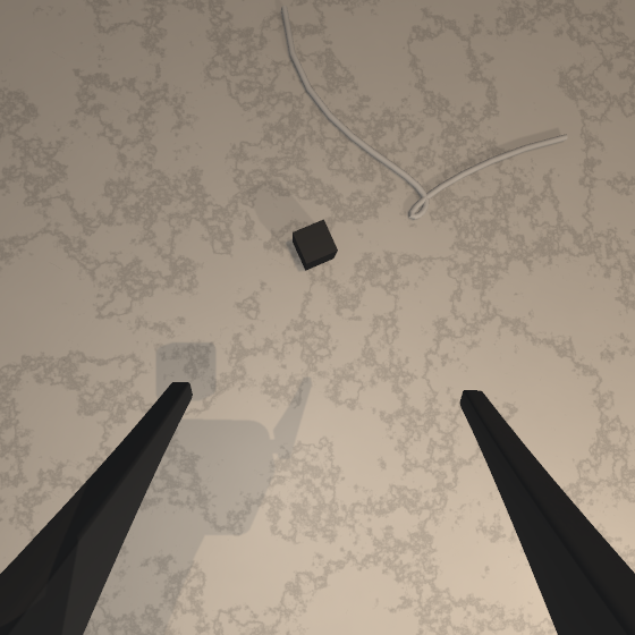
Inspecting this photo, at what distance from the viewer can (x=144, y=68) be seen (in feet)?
1.105

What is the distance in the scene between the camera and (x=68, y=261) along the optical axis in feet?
1.050

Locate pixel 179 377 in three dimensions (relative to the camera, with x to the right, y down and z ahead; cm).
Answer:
(-13.6, 5.9, 32.1)

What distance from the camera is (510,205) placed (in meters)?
0.356

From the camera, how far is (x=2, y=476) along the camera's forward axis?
0.305 m

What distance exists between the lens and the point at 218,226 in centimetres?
33.2

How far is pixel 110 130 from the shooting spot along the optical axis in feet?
1.084

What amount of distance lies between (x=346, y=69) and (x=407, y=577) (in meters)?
0.532

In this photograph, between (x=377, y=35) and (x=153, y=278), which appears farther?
(x=377, y=35)

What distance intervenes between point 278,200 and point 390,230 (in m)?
0.122

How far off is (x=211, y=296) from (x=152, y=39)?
0.910 feet

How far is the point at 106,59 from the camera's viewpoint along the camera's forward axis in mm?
334

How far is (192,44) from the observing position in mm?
342

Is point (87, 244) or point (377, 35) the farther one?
point (377, 35)

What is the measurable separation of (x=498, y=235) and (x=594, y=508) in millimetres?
306

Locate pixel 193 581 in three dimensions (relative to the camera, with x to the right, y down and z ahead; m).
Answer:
(-0.119, 0.252, 0.311)

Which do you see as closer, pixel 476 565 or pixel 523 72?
pixel 476 565
